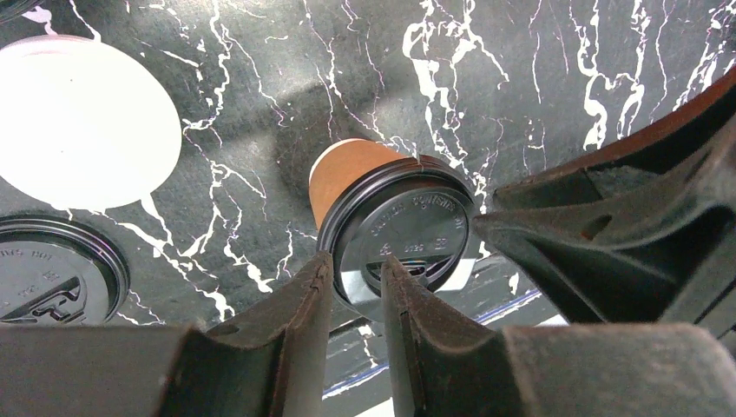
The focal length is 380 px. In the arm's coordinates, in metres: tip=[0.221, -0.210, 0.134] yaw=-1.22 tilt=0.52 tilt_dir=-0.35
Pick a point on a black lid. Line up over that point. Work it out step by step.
Black lid: pixel (65, 281)
Spot straight below the gripper: (342, 235)
Gap right in the image: about -0.145 m
Gap up in the image: about -0.055 m
Image right, in the arm's axes = (cos(yaw), sin(yaw)) = (cos(-1.22), sin(-1.22)) = (0.344, -0.939)
Image up, in the arm's axes = (-sin(yaw), cos(yaw)) = (0.939, 0.344)
Move = gap right * image right + gap up * image up = -0.145 * (0.344, -0.939) + (-0.055) * (0.939, 0.344) = (-0.102, 0.117) m
Target = tip + move = (0.221, -0.210) + (-0.102, 0.117) = (0.119, -0.093) m
Distance to move = sqrt((-0.102)^2 + 0.117^2) = 0.155 m
Lined up before the move (within 0.02 m)? 0.155 >= 0.02, so no
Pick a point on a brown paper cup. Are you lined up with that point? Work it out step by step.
Brown paper cup: pixel (353, 156)
Spot straight below the gripper: (342, 235)
Gap right in the image: about 0.024 m
Gap up in the image: about 0.015 m
Image right, in the arm's axes = (cos(yaw), sin(yaw)) = (cos(-1.22), sin(-1.22)) = (0.344, -0.939)
Image up, in the arm's axes = (-sin(yaw), cos(yaw)) = (0.939, 0.344)
Move = gap right * image right + gap up * image up = 0.024 * (0.344, -0.939) + 0.015 * (0.939, 0.344) = (0.022, -0.017) m
Target = tip + move = (0.221, -0.210) + (0.022, -0.017) = (0.243, -0.227) m
Distance to move = sqrt(0.022^2 + (-0.017)^2) = 0.028 m
Lined up (within 0.02 m)? 0.028 >= 0.02, so no
